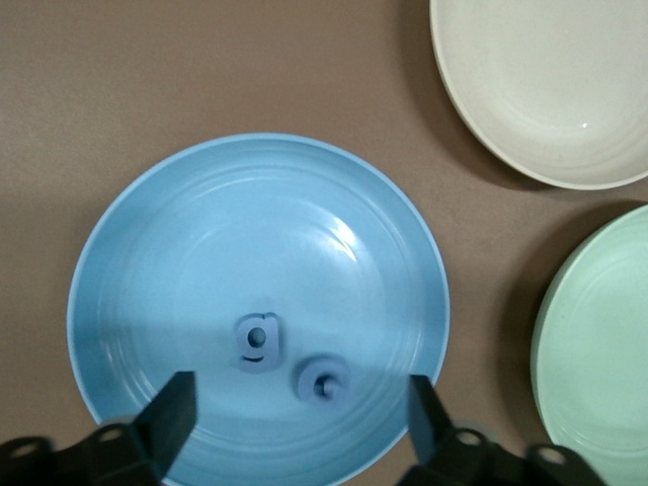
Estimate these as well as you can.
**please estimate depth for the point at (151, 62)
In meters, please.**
0.209 m

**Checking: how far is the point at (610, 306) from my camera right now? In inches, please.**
10.0 in

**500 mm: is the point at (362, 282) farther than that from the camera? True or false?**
False

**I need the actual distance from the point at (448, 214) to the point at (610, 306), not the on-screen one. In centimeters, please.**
12.6 cm

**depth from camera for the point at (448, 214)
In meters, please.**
0.242 m

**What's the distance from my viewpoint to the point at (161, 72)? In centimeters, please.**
21.0 cm

